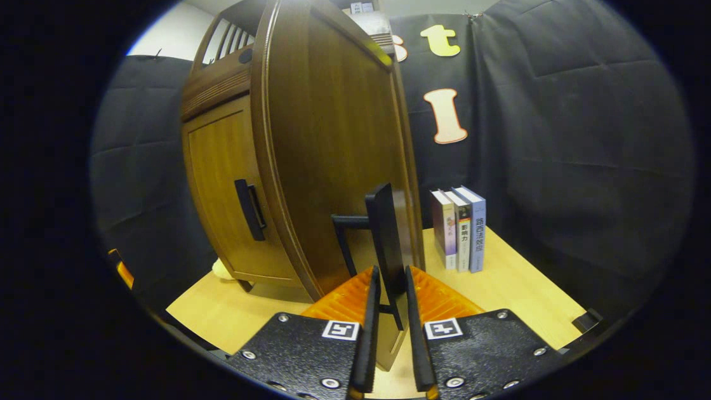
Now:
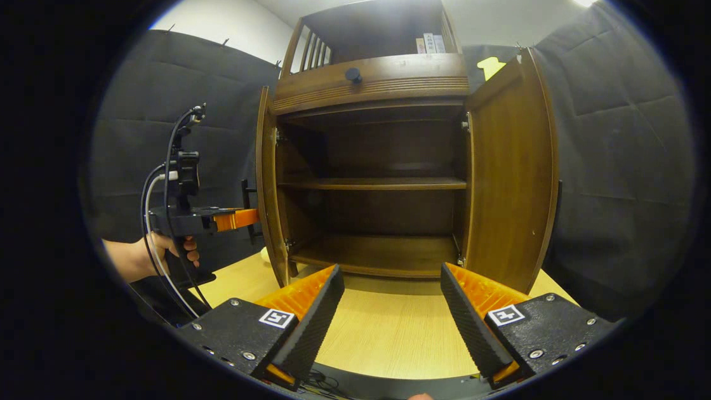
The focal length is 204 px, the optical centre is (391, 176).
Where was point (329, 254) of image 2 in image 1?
hidden
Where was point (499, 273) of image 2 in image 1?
hidden
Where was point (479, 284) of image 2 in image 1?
on the gripper
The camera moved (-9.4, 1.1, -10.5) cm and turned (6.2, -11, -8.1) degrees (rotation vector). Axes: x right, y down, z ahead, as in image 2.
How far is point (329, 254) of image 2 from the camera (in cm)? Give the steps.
Same point in image 1: hidden, so can't triangulate
Depth ≈ 63.5 cm
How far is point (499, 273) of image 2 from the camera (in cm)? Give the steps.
Same point in image 1: hidden, so can't triangulate
Depth ≈ 26.8 cm
